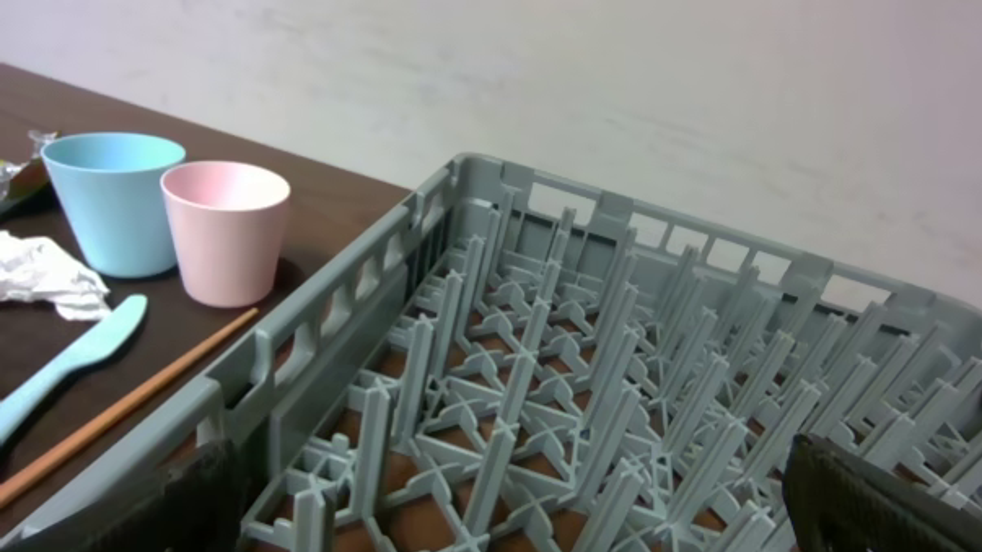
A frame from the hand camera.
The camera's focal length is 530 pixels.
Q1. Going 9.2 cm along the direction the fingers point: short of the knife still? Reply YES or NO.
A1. YES

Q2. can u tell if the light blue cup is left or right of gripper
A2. Left

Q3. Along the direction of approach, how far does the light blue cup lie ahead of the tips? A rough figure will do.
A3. 25 cm

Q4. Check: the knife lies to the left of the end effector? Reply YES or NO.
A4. YES

